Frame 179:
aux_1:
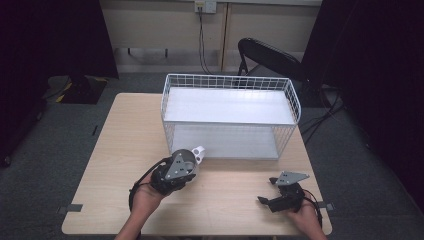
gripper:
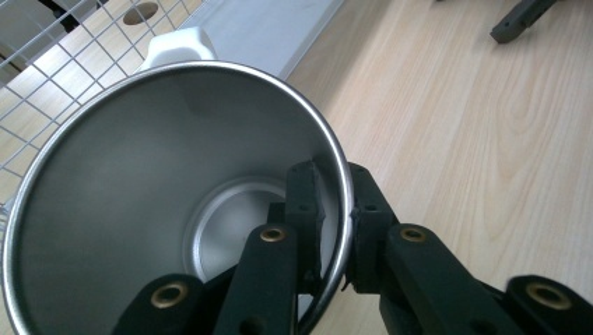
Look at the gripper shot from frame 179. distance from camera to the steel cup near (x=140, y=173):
5.8 inches
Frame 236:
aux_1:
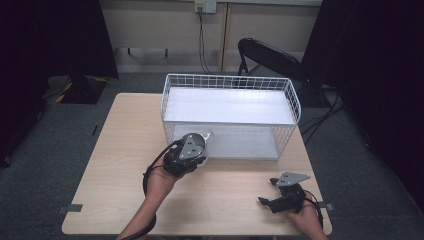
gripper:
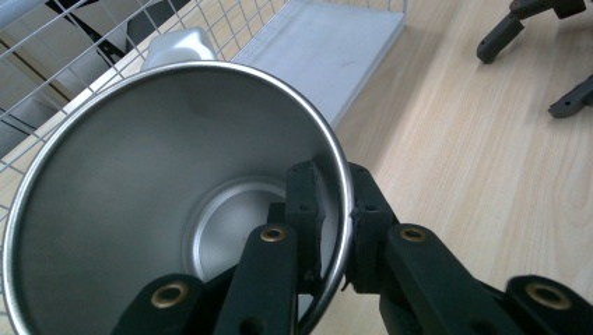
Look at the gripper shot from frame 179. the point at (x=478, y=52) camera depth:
9.9 inches
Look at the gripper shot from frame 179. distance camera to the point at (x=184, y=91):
5.1 inches
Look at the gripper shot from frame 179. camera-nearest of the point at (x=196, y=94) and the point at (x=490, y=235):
The point at (x=196, y=94)
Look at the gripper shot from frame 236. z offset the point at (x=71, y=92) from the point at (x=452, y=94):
50.2 inches
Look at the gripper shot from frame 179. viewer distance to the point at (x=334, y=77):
10.5 inches
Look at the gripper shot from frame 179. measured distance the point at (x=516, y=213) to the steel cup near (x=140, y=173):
8.4 inches
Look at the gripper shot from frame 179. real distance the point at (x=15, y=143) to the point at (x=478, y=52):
17.5 inches
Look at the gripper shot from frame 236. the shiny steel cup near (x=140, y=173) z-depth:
5.9 inches
